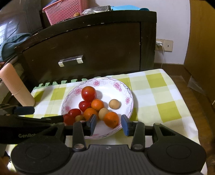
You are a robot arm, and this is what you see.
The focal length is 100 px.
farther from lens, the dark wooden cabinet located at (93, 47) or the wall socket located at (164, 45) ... The wall socket
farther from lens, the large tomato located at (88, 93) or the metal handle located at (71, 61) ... The metal handle
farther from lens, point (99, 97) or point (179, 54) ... Point (179, 54)
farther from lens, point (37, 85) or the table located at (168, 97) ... Point (37, 85)
